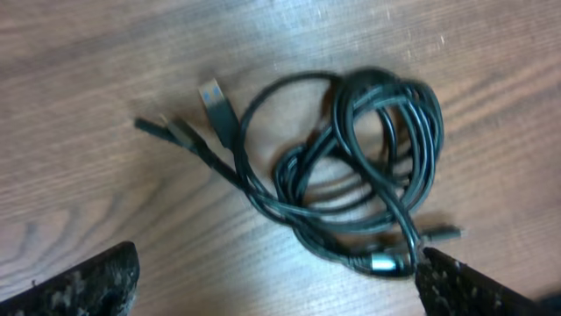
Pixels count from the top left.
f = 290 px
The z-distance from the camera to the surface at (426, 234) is 214 mm.
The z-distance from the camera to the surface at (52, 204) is 186 mm.
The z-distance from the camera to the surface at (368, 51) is 172 mm.
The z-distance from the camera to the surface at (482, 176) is 206 mm.
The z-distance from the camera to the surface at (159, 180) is 187 mm.
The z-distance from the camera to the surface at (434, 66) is 178 mm.
